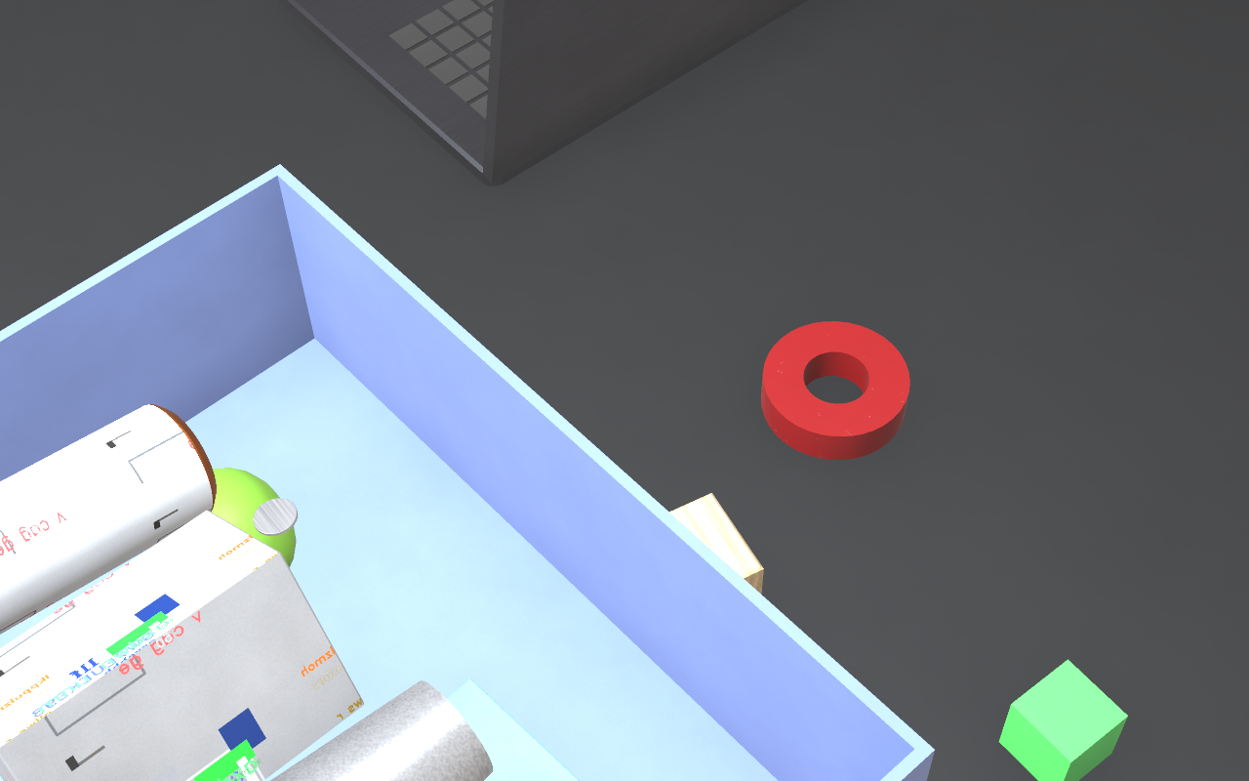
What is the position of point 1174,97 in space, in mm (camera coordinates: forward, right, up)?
(1033, 310, 165)

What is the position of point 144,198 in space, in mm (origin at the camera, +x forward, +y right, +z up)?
(994, -260, 104)

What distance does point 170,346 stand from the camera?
856 mm

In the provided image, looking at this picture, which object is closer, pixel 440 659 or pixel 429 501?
pixel 440 659

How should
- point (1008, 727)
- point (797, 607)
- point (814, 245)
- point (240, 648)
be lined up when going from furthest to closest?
point (814, 245) → point (797, 607) → point (1008, 727) → point (240, 648)

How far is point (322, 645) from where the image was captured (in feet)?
2.287

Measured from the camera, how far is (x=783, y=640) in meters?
0.693

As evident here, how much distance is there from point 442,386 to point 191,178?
0.862 feet

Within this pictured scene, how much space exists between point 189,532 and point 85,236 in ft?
1.019

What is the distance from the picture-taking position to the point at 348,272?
83.6cm

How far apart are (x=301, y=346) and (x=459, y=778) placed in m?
0.301

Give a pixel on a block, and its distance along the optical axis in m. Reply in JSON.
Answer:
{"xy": [1063, 726], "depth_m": 0.757}

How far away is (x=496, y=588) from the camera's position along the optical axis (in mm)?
837

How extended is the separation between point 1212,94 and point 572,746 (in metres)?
0.537

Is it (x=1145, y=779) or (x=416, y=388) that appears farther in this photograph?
(x=416, y=388)

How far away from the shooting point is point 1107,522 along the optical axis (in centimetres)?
85.9

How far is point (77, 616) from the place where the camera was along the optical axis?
0.697 meters

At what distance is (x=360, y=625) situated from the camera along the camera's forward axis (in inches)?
32.52
